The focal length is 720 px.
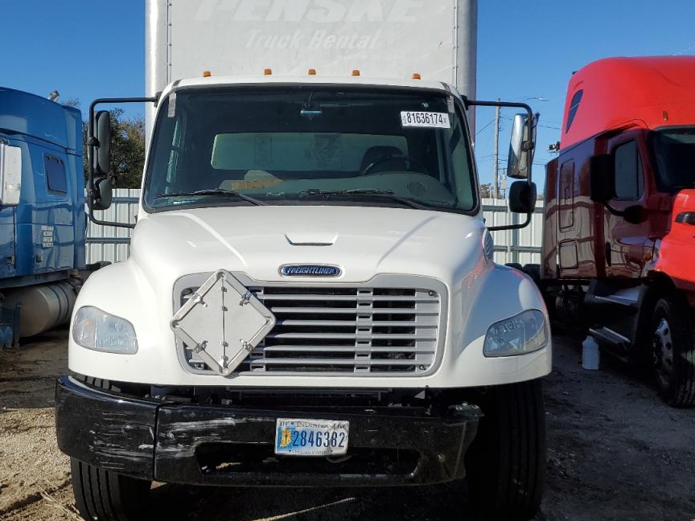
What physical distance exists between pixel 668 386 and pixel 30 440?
522 cm

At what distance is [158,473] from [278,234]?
1.15 meters

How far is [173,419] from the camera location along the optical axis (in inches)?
117

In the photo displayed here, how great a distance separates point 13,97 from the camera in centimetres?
772

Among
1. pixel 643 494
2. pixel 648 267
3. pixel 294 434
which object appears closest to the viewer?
pixel 294 434

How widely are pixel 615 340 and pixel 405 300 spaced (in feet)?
16.5

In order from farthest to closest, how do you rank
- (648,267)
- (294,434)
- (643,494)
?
(648,267) → (643,494) → (294,434)

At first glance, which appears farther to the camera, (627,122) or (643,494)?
(627,122)

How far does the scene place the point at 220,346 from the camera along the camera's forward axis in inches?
120

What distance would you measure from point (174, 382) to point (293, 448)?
58 centimetres

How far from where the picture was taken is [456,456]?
3.05 meters

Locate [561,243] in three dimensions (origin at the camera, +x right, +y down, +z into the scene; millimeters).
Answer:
(2782, -230, 9604)

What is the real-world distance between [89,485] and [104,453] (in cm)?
51

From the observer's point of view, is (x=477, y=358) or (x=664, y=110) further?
(x=664, y=110)

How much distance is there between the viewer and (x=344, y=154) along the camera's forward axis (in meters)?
4.35

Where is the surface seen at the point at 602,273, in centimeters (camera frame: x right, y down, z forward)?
(286, 15, 830)

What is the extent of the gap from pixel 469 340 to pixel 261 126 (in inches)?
77.7

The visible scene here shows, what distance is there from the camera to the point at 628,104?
24.5 ft

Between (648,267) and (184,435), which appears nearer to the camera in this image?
(184,435)

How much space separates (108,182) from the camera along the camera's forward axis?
474 cm

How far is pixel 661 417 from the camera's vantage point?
6076 millimetres

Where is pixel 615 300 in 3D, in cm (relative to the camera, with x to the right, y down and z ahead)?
(279, 41, 771)

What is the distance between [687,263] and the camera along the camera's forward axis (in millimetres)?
6290
